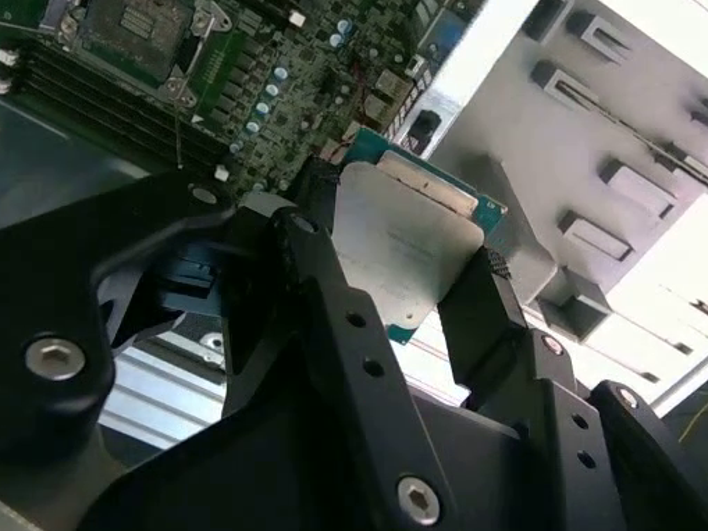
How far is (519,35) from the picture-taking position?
1.139 ft

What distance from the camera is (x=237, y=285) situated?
0.110 m

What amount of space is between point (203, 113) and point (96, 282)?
31.9 centimetres

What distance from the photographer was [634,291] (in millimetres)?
450

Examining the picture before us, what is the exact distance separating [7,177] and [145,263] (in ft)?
0.936

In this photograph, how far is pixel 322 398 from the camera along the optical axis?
0.078 meters

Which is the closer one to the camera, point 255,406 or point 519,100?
point 255,406

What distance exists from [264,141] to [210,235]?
29.0cm

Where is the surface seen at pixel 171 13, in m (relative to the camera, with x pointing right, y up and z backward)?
(-0.113, 0.156, -0.338)

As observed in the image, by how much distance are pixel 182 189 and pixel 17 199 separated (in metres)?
0.256

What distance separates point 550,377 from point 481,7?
0.144 metres

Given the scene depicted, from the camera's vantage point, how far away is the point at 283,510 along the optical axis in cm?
6.5

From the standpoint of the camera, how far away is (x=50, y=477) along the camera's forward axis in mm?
60

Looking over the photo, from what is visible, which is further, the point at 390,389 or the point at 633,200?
the point at 633,200

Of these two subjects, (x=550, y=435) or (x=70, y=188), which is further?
(x=70, y=188)

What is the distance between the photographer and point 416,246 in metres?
0.151

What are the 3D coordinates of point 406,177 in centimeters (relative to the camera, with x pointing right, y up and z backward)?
(1.4, 2.3, -14.3)

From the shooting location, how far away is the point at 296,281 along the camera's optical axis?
3.73 inches

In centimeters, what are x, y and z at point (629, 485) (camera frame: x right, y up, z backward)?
(5.2, -4.2, -10.3)

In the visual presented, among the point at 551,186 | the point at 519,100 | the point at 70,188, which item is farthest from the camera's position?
the point at 551,186

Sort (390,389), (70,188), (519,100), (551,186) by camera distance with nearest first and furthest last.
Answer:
(390,389), (70,188), (519,100), (551,186)

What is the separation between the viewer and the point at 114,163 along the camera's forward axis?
1.268 ft

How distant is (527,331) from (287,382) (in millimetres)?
62
